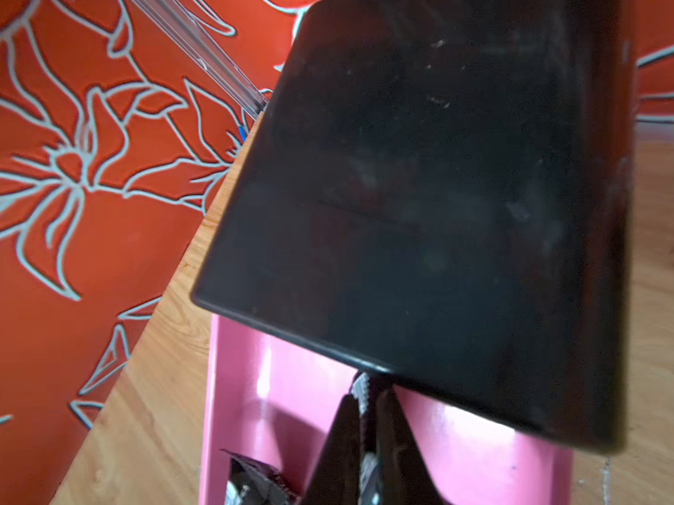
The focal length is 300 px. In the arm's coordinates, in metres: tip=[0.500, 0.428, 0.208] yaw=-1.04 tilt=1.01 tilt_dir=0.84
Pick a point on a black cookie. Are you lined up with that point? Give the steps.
Black cookie: at (364, 386)
Spot straight below the gripper: (370, 410)
Gap right in the picture ≈ -0.002 m
Gap up in the picture ≈ 0.006 m
Picture right, in the arm's axes = (cos(yaw), sin(yaw)) = (cos(-1.04), sin(-1.04)) = (0.506, -0.862)
Picture up, in the arm's axes = (-sin(yaw), cos(yaw)) = (0.862, 0.506)
Move = gap right × picture right + gap up × picture up = -0.002 × (0.506, -0.862) + 0.006 × (0.862, 0.506) = (0.004, 0.005) m
Target = tip + move = (0.500, 0.428) + (0.004, 0.005) = (0.504, 0.433) m
Length of the move = √(0.004² + 0.005²) = 0.006 m
Lined up (within 0.02 m)? 0.006 < 0.02, so yes
